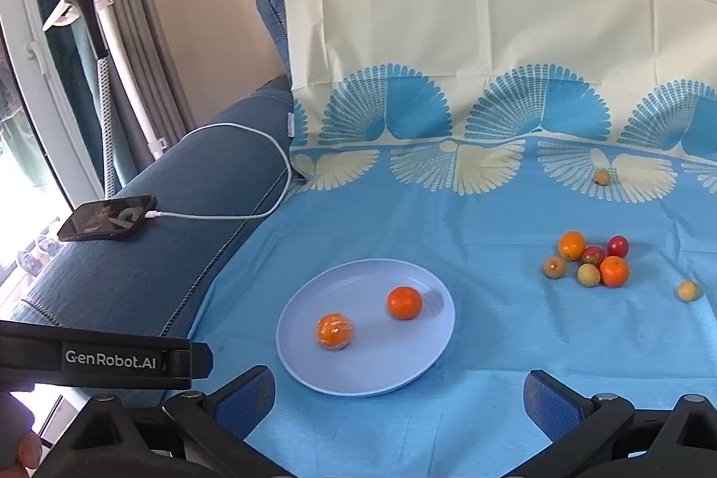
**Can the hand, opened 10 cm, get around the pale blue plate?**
no

